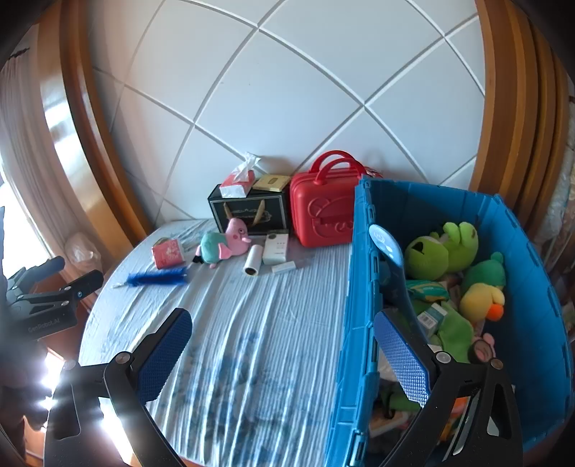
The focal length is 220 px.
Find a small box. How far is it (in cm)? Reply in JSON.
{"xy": [276, 218], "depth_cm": 77.2}
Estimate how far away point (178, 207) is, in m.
0.978
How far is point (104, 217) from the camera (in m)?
0.893
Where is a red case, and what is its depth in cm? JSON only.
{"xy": [322, 197], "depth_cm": 60.5}
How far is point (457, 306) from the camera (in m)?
0.361
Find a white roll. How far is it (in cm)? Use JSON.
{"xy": [252, 265], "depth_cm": 68.6}
